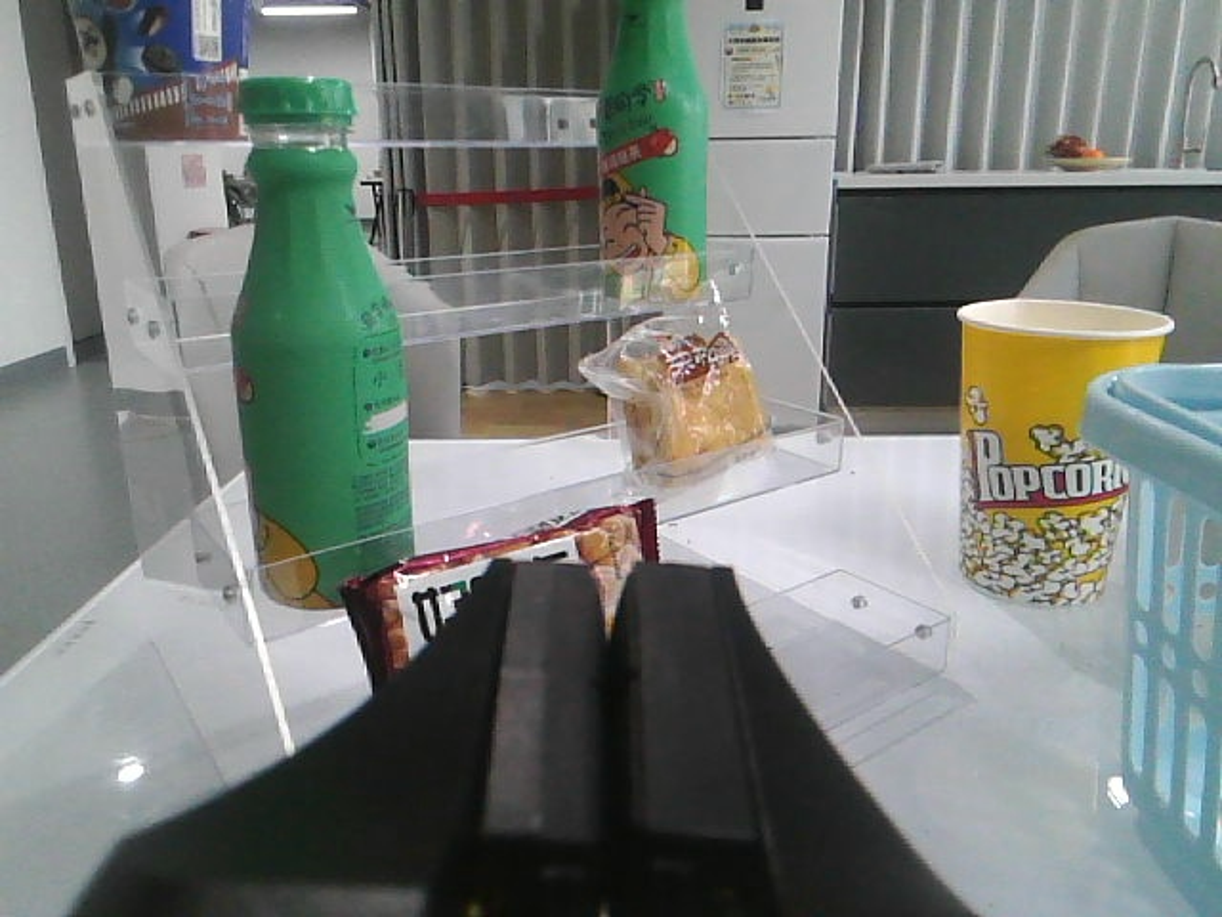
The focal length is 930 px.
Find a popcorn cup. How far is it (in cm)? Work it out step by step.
Position in the image: (1041, 507)
Edges: (1066, 302), (1066, 604)
Size in the image = 604 - 302 = 302 px
Physical size ≈ 19.3 cm
Distance = focal length · physical size / size in the image = 930 · 19.3 / 302 = 59.4 cm
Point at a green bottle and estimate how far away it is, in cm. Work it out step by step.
Position in the image: (319, 381)
Edges: (234, 348), (399, 332)
Size in the image = √((399 - 234)² + (348 - 332)²) = 166 px
Physical size ≈ 6.2 cm
Distance = focal length · physical size / size in the image = 930 · 6.2 / 166 = 34.7 cm
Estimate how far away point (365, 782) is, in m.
0.073
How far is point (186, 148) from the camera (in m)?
0.453
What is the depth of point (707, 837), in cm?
7.0
